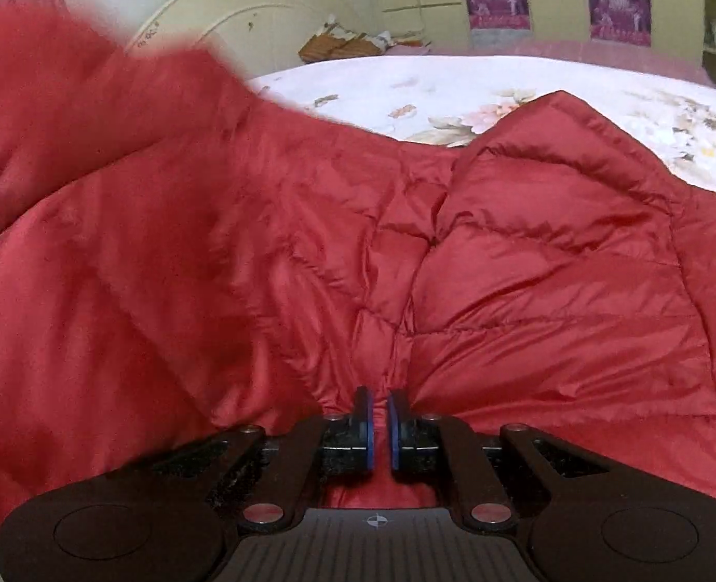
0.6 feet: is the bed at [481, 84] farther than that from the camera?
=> yes
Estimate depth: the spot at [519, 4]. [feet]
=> 5.4 feet
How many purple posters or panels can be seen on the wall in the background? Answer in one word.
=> Two
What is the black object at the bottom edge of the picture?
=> It is the gripper, with its two jaws pointing inward.
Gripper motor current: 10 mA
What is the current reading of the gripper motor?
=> The gripper motor current is 10 mA.
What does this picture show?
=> A black gripper is positioned over a red quilted puffer garment lying on a white floral-patterned sheet.
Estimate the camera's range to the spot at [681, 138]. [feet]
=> 0.8 feet
